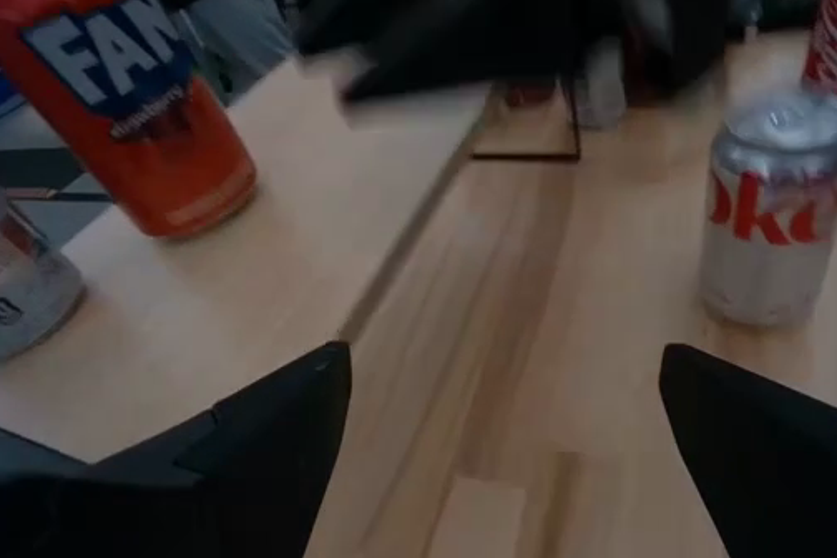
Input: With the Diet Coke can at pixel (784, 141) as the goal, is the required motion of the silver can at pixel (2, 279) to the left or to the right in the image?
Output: right
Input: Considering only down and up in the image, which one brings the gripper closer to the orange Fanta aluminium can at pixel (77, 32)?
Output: up
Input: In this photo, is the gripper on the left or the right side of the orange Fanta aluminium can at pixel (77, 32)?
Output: right
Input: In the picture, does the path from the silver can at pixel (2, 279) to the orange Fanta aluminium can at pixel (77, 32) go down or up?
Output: up
